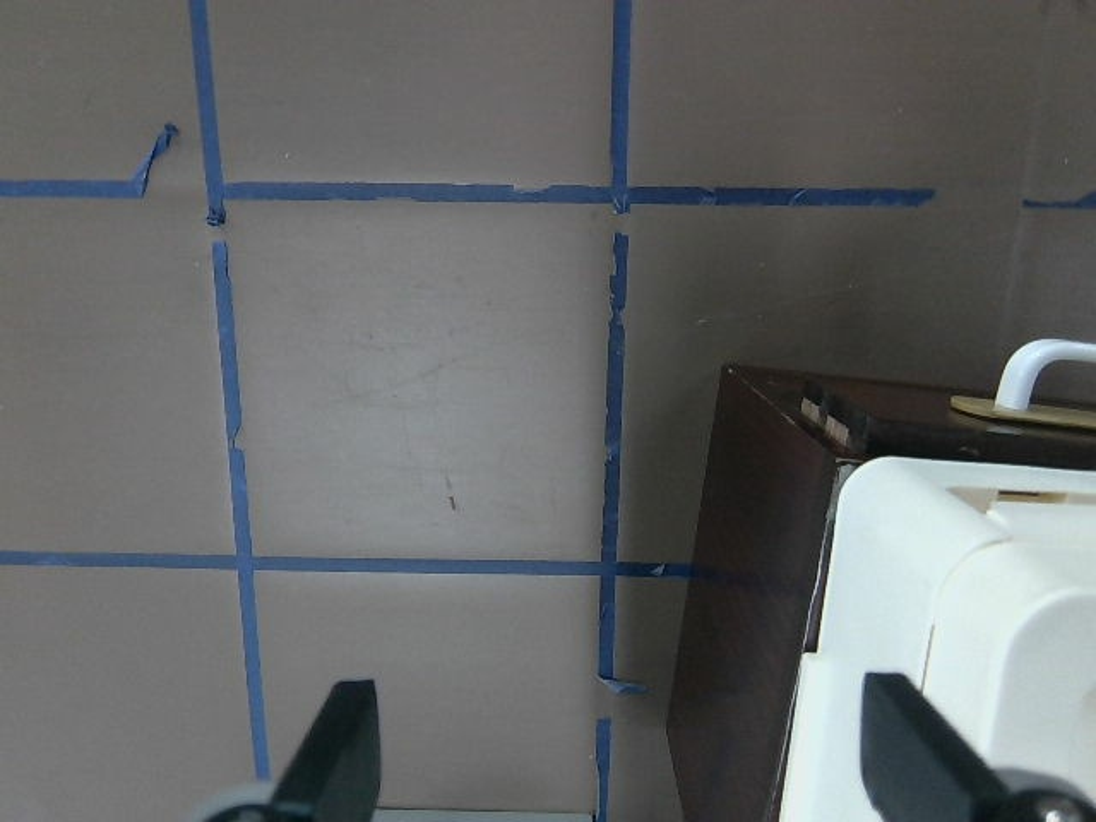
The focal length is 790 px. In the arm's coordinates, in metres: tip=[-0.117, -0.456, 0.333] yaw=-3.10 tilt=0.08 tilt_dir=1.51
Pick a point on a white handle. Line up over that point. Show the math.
White handle: pixel (1036, 355)
Spot straight below the gripper: (580, 401)
Offset right in the picture ≈ 0.194 m
Offset up in the picture ≈ 0.043 m
Picture right, in the arm's axes = (cos(yaw), sin(yaw)) = (cos(-3.10), sin(-3.10)) = (-0.999, -0.042)
Picture up, in the arm's axes = (-sin(yaw), cos(yaw)) = (0.042, -0.999)
Move = offset right * picture right + offset up * picture up = 0.194 * (-0.999, -0.042) + 0.043 * (0.042, -0.999) = (-0.192, -0.051) m
Goal = tip + move = (-0.117, -0.456) + (-0.192, -0.051) = (-0.309, -0.507) m
Distance to move = sqrt((-0.192)^2 + (-0.051)^2) = 0.199 m
Lined up to begin with (within 0.02 m)? 0.199 >= 0.02, so no
